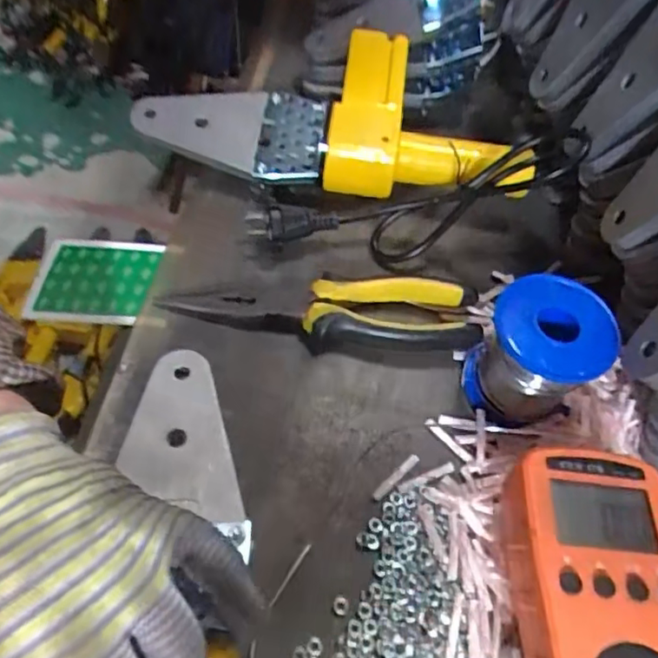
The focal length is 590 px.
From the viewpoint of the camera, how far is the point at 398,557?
0.28 metres

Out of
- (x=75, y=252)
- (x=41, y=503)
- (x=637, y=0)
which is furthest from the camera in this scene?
(x=75, y=252)

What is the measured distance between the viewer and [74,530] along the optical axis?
20.1 centimetres

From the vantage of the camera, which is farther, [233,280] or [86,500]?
[233,280]

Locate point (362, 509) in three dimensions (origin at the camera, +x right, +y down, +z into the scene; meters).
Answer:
(0.017, 0.092, 0.299)

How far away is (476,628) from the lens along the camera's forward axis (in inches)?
10.39

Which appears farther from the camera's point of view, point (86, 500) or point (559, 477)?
point (559, 477)

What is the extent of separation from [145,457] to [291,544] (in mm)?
82

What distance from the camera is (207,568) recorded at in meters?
0.21

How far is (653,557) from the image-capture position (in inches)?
9.30

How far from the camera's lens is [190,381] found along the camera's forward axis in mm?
298

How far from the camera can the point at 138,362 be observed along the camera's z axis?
1.070 ft

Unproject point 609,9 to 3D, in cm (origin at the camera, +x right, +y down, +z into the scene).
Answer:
(15.8, -18.0, 33.0)

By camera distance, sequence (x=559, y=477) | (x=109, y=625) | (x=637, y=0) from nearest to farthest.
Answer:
(x=109, y=625)
(x=559, y=477)
(x=637, y=0)

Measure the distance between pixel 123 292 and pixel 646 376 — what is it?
0.967 ft

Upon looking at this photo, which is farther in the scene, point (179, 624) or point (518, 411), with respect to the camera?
point (518, 411)

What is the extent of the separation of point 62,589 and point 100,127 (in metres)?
1.91

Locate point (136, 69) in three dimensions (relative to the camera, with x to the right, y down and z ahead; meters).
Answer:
(-0.668, -0.900, 2.033)

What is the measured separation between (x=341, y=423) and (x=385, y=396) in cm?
3.3

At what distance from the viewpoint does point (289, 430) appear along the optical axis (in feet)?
1.03

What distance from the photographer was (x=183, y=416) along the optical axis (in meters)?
0.28

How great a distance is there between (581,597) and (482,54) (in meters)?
0.38

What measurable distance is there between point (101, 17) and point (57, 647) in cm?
228.6
